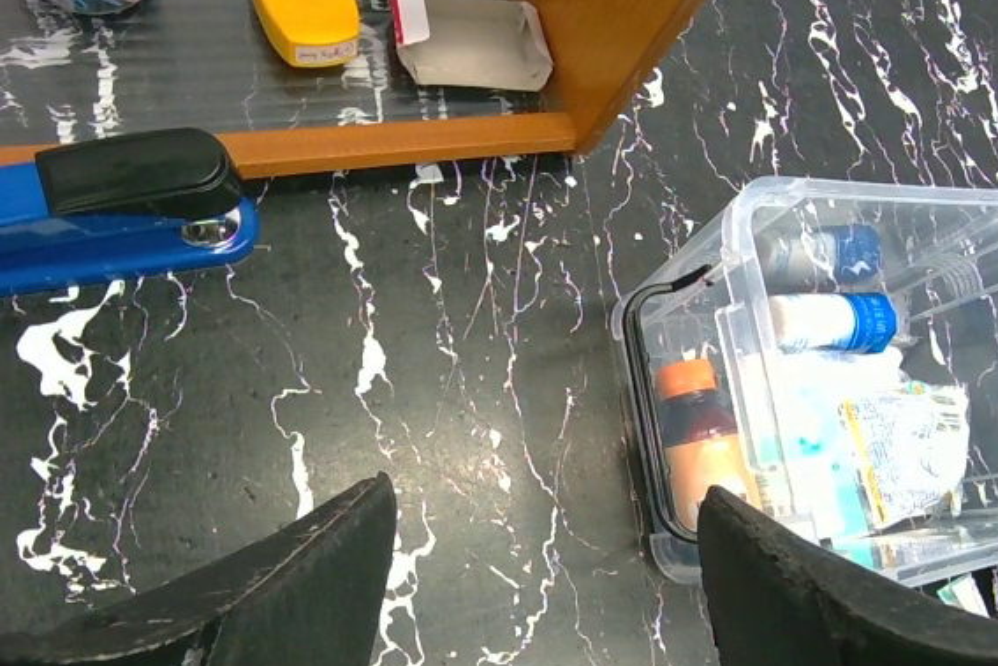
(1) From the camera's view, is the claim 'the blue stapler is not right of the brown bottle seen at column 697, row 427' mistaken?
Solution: No.
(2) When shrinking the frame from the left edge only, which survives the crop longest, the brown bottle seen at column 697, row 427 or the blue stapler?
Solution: The brown bottle.
